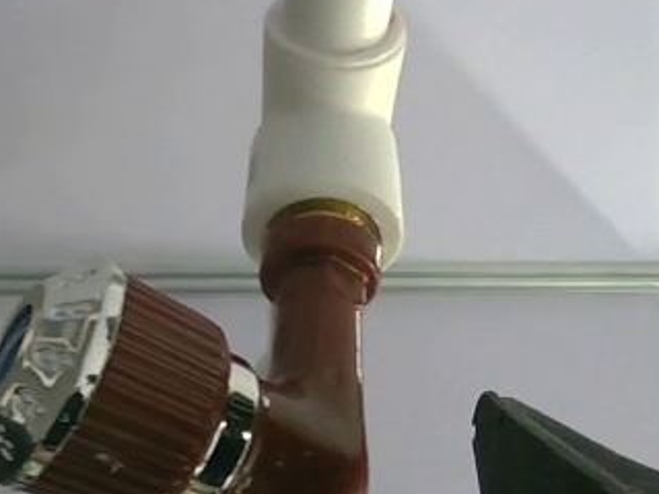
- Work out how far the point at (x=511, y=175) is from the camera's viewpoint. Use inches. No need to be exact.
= 35
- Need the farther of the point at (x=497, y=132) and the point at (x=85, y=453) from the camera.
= point at (x=497, y=132)
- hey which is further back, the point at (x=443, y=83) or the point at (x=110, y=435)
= point at (x=443, y=83)
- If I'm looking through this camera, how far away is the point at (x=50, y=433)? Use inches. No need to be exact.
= 5
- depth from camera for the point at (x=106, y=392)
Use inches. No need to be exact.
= 5
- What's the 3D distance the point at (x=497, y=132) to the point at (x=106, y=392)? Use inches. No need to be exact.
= 29
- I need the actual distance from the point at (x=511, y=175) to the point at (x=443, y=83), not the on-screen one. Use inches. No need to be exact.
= 7
